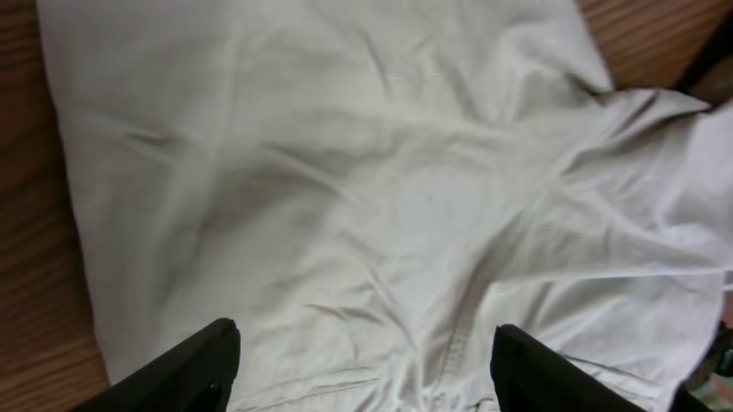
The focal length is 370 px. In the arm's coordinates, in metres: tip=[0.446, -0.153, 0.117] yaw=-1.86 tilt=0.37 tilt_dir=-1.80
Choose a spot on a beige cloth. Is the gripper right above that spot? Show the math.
Beige cloth: at (375, 179)
Going straight down, the gripper lands at: (284, 179)
Gap right in the image ≈ 0.052 m
Gap up in the image ≈ -0.005 m
Image right, in the arm's axes = (cos(yaw), sin(yaw)) = (cos(-1.86), sin(-1.86)) = (-0.285, -0.958)
Image up, in the arm's axes = (-sin(yaw), cos(yaw)) = (0.958, -0.285)
Move = gap right * image right + gap up * image up = 0.052 * (-0.285, -0.958) + (-0.005) * (0.958, -0.285) = (-0.020, -0.048) m
Goal = tip + move = (0.446, -0.153) + (-0.020, -0.048) = (0.426, -0.201) m
Distance to move = sqrt((-0.020)^2 + (-0.048)^2) = 0.052 m
Lined up (within 0.02 m)? 0.052 >= 0.02, so no
